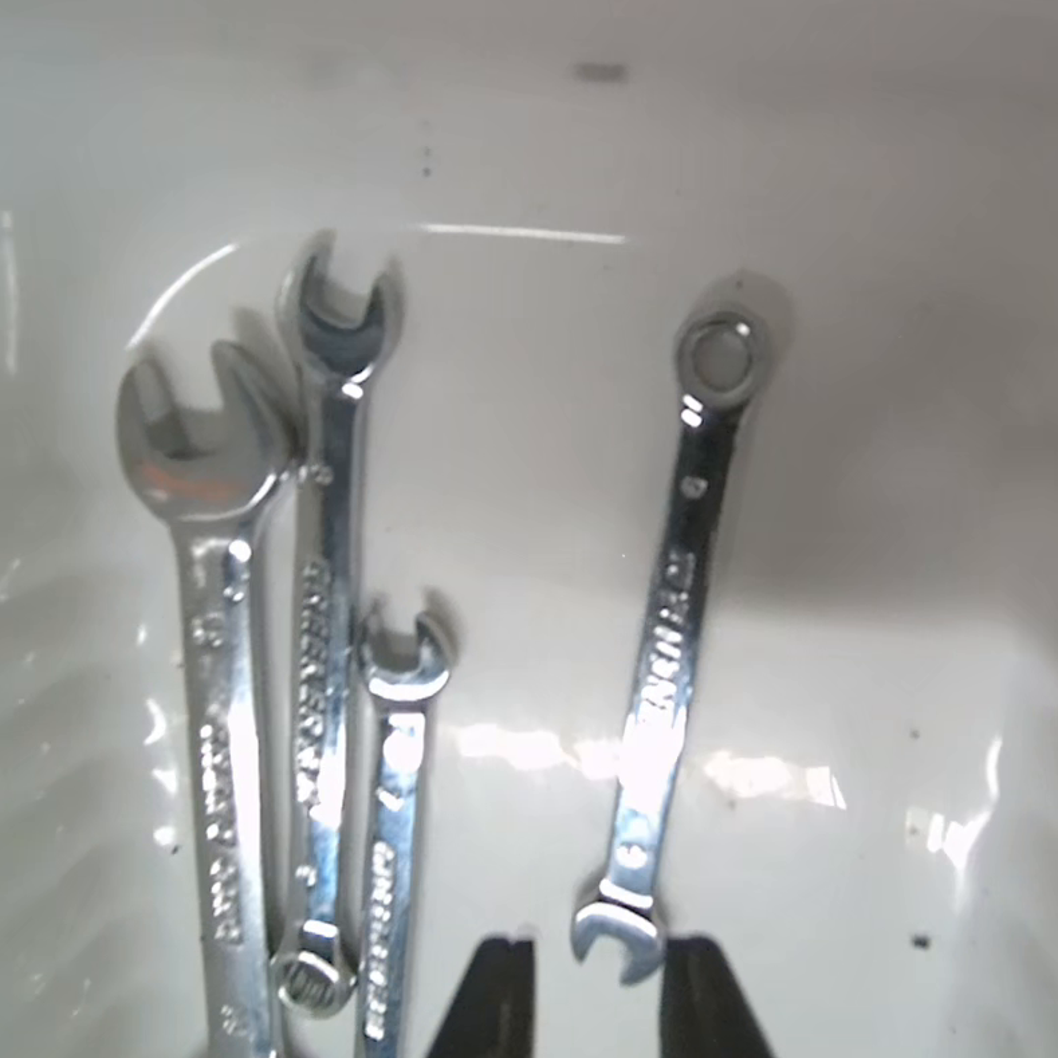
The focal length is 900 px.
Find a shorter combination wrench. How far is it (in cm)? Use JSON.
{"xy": [719, 341], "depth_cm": 11.7}
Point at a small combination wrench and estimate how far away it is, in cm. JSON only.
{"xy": [343, 353], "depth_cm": 12.4}
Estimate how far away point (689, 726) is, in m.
0.133
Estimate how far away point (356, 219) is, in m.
0.120
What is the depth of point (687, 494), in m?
0.123
